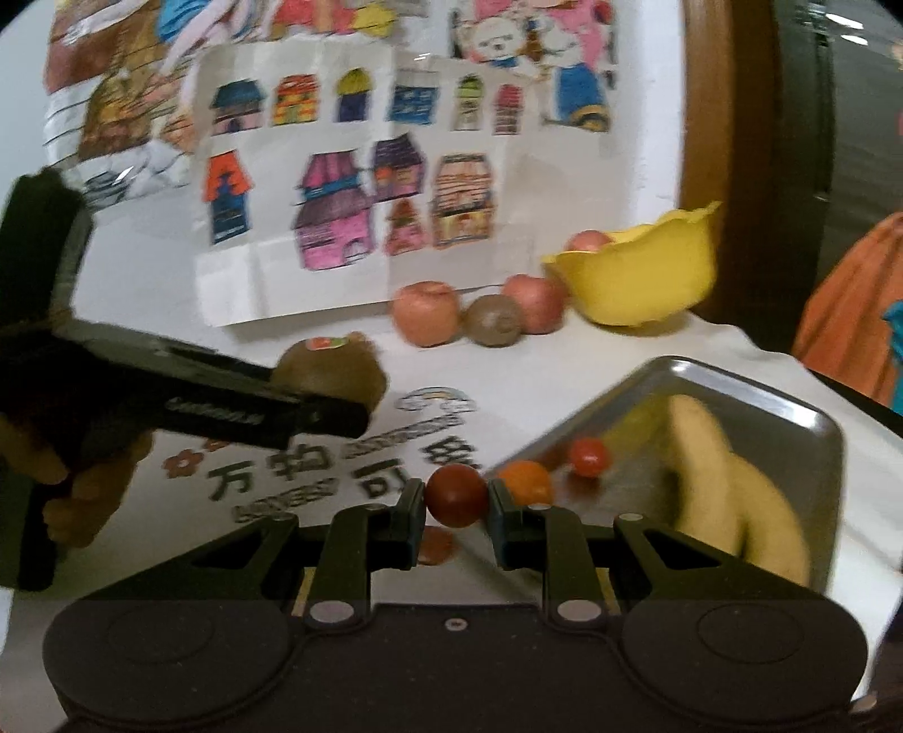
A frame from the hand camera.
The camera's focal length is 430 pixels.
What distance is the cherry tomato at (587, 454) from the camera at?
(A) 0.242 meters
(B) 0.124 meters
A
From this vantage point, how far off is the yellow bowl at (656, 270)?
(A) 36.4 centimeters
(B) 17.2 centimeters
A
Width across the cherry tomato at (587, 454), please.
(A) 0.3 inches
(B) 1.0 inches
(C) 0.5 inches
B
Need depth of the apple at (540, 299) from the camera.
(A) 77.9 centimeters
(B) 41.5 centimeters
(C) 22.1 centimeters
B
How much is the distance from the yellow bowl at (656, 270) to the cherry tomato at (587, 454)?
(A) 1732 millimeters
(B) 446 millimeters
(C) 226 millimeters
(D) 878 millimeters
C
